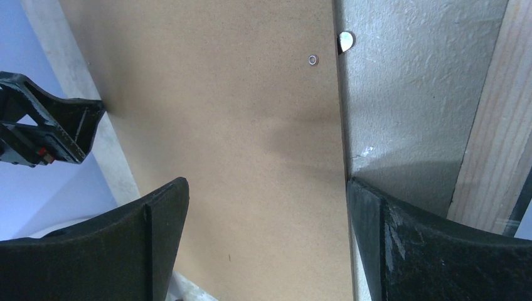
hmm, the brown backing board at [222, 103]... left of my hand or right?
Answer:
left
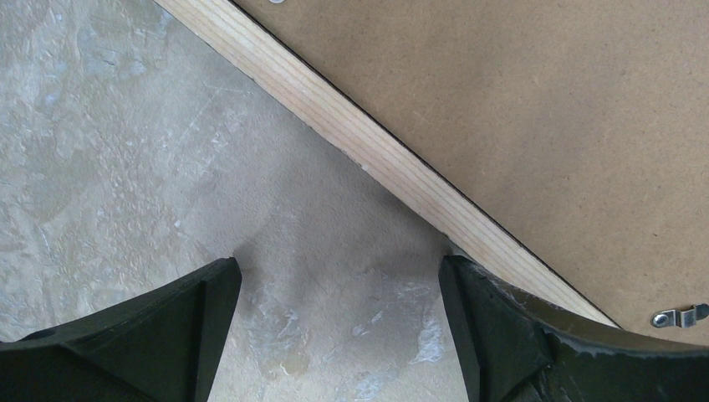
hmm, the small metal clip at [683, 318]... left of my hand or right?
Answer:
right
